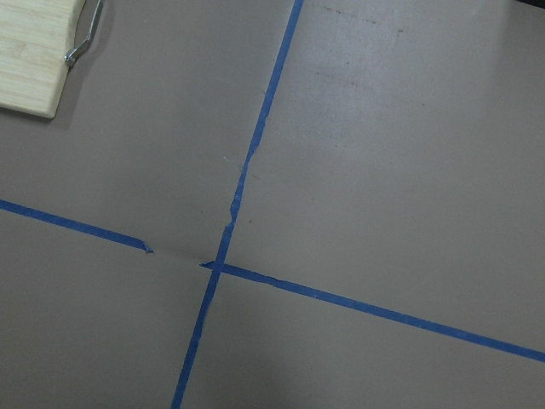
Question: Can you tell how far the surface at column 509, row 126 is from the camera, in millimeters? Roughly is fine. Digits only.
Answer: 459

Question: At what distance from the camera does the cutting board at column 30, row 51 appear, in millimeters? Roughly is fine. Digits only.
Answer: 431

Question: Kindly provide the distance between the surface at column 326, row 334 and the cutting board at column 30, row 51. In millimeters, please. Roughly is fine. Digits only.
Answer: 450

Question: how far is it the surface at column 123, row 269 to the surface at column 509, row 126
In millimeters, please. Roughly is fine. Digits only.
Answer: 470

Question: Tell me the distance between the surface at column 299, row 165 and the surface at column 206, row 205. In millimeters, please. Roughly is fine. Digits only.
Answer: 114

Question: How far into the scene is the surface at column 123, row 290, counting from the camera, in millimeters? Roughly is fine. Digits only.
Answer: 427

